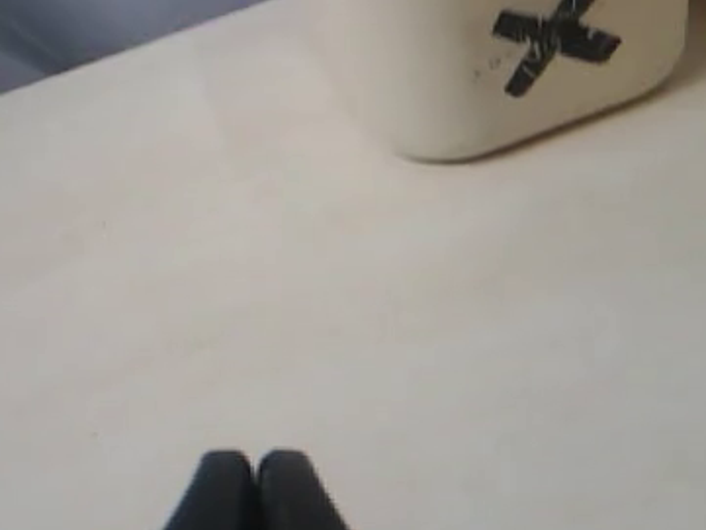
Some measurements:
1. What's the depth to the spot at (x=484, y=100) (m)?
0.445 meters.
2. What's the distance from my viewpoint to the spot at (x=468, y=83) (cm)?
Roughly 43.7 centimeters from the viewpoint.
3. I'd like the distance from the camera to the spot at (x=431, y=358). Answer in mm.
It's about 379 millimeters away.
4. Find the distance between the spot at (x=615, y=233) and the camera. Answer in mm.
The spot at (x=615, y=233) sits about 412 millimeters away.
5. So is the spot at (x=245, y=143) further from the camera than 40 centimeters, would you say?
Yes
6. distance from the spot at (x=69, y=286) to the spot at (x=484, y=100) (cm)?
Straight line: 21.9 centimeters.
